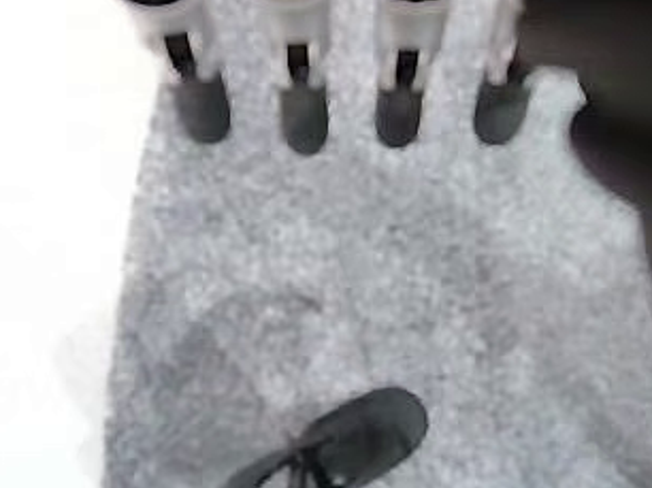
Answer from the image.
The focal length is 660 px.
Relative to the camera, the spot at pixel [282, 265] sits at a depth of 60.8 cm.
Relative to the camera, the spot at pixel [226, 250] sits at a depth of 60.9 cm.
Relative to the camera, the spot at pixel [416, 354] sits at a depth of 59.9 cm.
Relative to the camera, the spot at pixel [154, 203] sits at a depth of 61.6 cm.
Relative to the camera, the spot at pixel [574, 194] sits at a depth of 64.0 cm.
